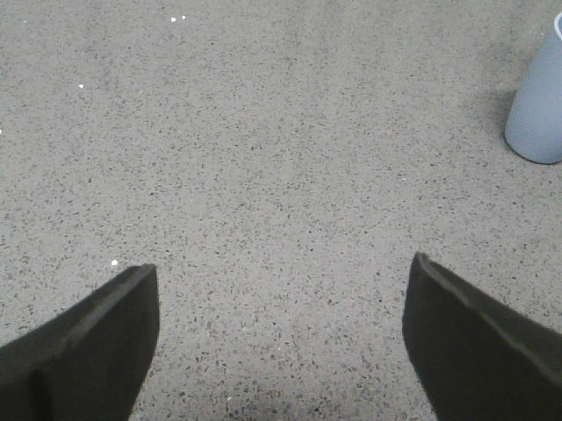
[request] Could you estimate how far the point at <110, 135> is from the camera?
[reply] 35.5 centimetres
[request] If I drew a straight line from the point at <110, 135> to the point at <11, 274>, how long would it be?
[reply] 13.0 centimetres
[request] Please tell me the depth of the point at <284, 76> as seen from the camera.
[reply] 41.7 centimetres
[request] In this picture, how far from the camera is the point at <347, 235>?
[reply] 31.1 centimetres
[request] Tell me the distance from the viewpoint to the point at <247, 82>.
[reply] 40.7 centimetres
